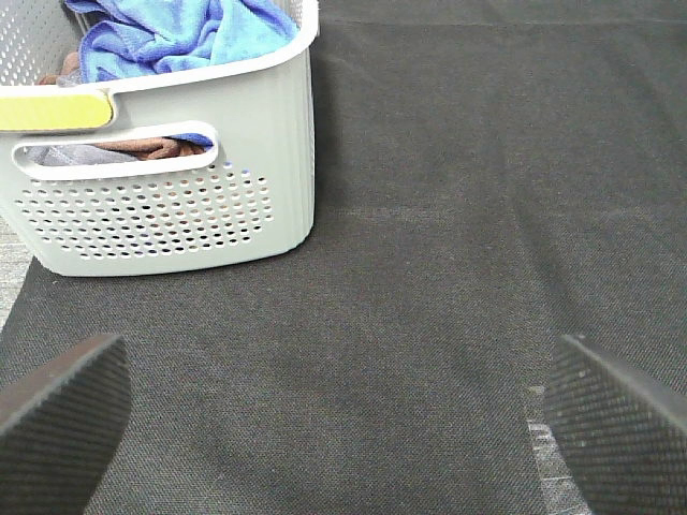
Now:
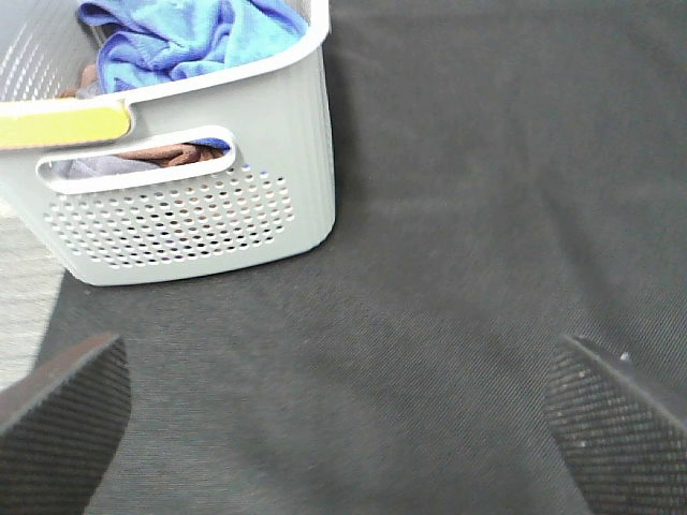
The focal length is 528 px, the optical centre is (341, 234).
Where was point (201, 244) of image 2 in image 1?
[176, 239]
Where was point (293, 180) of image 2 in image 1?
[274, 181]
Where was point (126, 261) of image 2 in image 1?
[97, 252]
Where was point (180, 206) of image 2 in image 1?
[158, 200]
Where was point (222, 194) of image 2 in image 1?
[202, 191]
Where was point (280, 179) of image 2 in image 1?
[261, 179]
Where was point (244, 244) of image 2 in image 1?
[220, 242]
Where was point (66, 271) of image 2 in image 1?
[33, 260]
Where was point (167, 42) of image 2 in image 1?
[153, 34]
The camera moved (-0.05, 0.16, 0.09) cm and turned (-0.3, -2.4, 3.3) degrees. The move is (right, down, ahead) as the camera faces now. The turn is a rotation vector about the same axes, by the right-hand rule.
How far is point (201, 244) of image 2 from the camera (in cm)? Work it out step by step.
Match in image 1: (176, 239)
Lens distortion: small
Corrected for the turn = (176, 239) rotated by (0.3, 2.4, -3.3) degrees = (200, 245)
Parallax in x = 200 - 201 = -1 px, too small to triangulate
Estimated depth ≈ 40.9 cm
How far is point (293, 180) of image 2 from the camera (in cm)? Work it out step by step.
Match in image 1: (274, 181)
Lens distortion: small
Corrected for the turn = (274, 181) rotated by (0.3, 2.4, -3.3) degrees = (293, 182)
Parallax in y = 182 - 180 = 2 px, too small to triangulate
Estimated depth ≈ 37.8 cm
